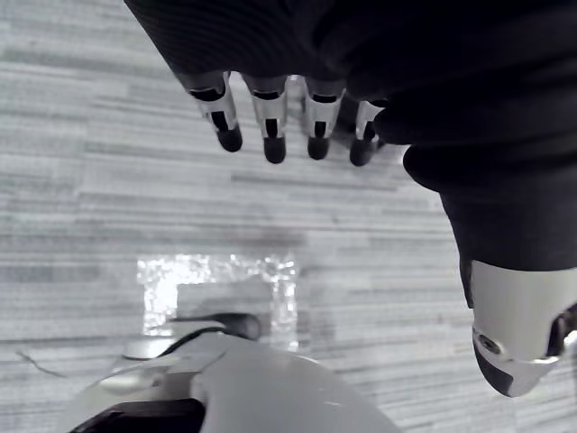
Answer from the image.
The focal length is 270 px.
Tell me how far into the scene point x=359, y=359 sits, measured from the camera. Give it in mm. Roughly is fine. Roughly 595 millimeters.
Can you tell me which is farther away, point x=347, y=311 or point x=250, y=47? Point x=347, y=311.
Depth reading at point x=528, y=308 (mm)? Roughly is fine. Roughly 78 millimeters.
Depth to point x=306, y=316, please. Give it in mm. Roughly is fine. Roughly 586 millimeters.
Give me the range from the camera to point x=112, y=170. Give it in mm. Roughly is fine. Roughly 552 millimeters.
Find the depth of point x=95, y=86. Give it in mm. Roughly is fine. Roughly 575 millimeters.
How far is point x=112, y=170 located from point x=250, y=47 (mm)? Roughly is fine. Roughly 599 millimeters.
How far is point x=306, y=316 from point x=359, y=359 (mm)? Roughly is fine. Roughly 152 millimeters.
